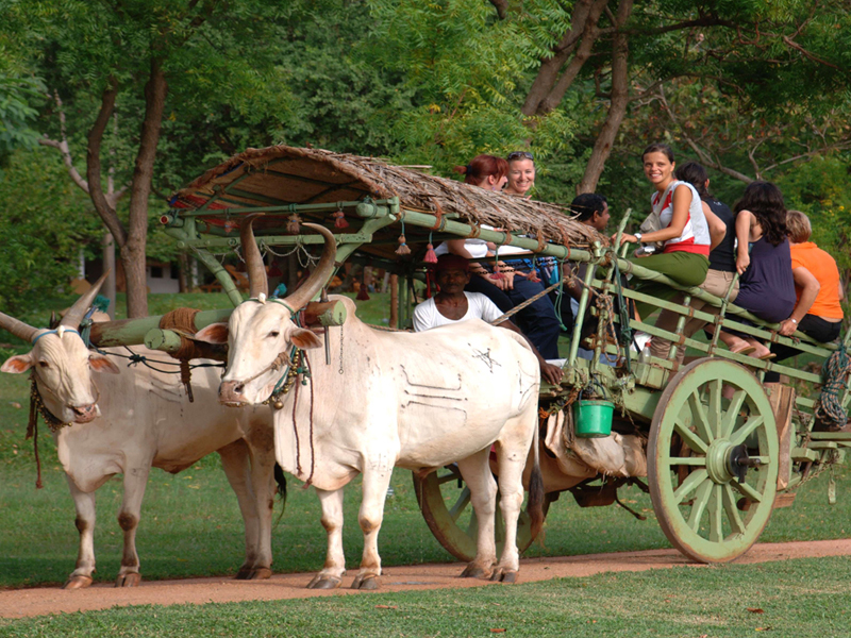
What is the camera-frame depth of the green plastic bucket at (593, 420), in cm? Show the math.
Edge pixels: (573, 418), (612, 418)
True size across the line of sight ≈ 28.5 cm
Size in the image = 612 - 573 = 39 px
Focal length ≈ 2190 px
Distance = focal length * true size / size in the image = 2190 * 28.5 / 39 = 1600.4 cm
